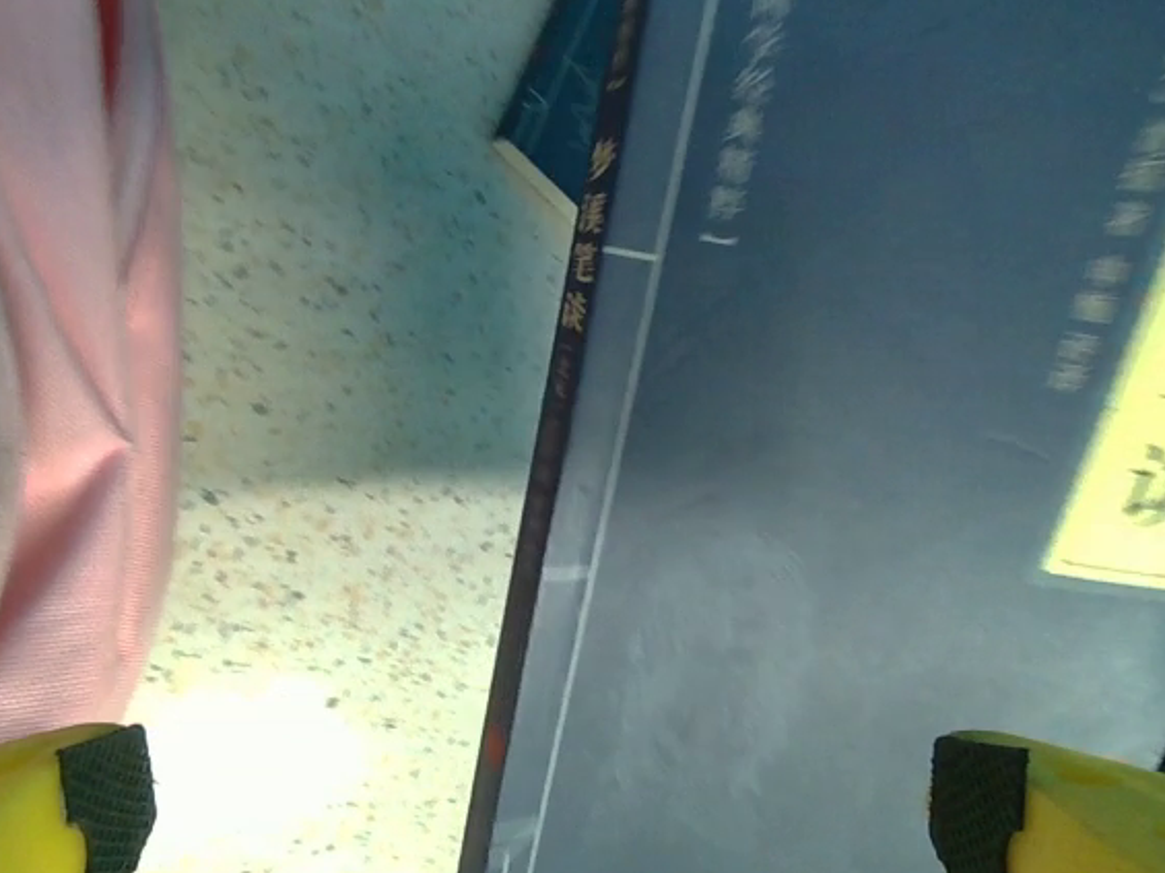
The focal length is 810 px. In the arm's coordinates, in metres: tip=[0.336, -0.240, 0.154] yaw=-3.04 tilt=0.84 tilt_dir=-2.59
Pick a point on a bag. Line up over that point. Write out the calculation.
Bag: pixel (19, 190)
Spot straight below the gripper: (121, 558)
Error right in the picture ≈ -0.027 m
Error up in the picture ≈ 0.075 m
Picture right, in the arm's axes = (cos(yaw), sin(yaw)) = (cos(-3.04), sin(-3.04)) = (-0.995, -0.101)
Picture up, in the arm's axes = (-sin(yaw), cos(yaw)) = (0.101, -0.995)
Move = error right × picture right + error up × picture up = -0.027 × (-0.995, -0.101) + 0.075 × (0.101, -0.995) = (0.034, -0.072) m
New position = tip + move = (0.336, -0.240) + (0.034, -0.072) = (0.370, -0.312) m
Distance to move = √(0.034² + (-0.072)²) = 0.080 m
Lined up already (within 0.02 m)? 0.080 ≥ 0.02, so no
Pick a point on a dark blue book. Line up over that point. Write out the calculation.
Dark blue book: pixel (854, 514)
Spot straight below the gripper: (121, 558)
Error right in the picture ≈ 0.067 m
Error up in the picture ≈ 0.022 m
Picture right, in the arm's axes = (cos(yaw), sin(yaw)) = (cos(-3.04), sin(-3.04)) = (-0.995, -0.101)
Picture up, in the arm's axes = (-sin(yaw), cos(yaw)) = (0.101, -0.995)
Move = error right × picture right + error up × picture up = 0.067 × (-0.995, -0.101) + 0.022 × (0.101, -0.995) = (-0.064, -0.029) m
New position = tip + move = (0.336, -0.240) + (-0.064, -0.029) = (0.272, -0.269) m
Distance to move = √((-0.064)² + (-0.029)²) = 0.070 m
Lined up already (within 0.02 m)? 0.070 ≥ 0.02, so no
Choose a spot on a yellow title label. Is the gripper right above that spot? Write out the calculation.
Yellow title label: pixel (1120, 527)
Spot straight below the gripper: (121, 558)
Error right in the picture ≈ 0.103 m
Error up in the picture ≈ 0.020 m
Picture right, in the arm's axes = (cos(yaw), sin(yaw)) = (cos(-3.04), sin(-3.04)) = (-0.995, -0.101)
Picture up, in the arm's axes = (-sin(yaw), cos(yaw)) = (0.101, -0.995)
Move = error right × picture right + error up × picture up = 0.103 × (-0.995, -0.101) + 0.020 × (0.101, -0.995) = (-0.100, -0.030) m
New position = tip + move = (0.336, -0.240) + (-0.100, -0.030) = (0.236, -0.270) m
Distance to move = √((-0.100)² + (-0.030)²) = 0.104 m
Lined up (within 0.02 m)? 0.104 ≥ 0.02, so no
